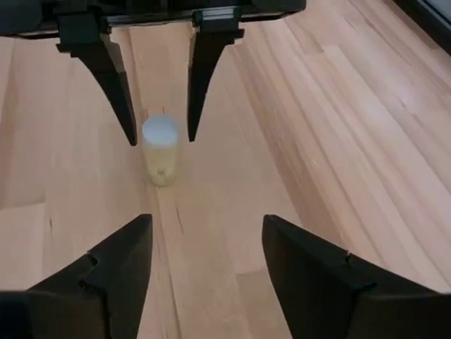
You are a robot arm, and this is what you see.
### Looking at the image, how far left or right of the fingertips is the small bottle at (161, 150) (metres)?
0.027 m left

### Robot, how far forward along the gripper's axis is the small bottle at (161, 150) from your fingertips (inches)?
approximately 4.9 in

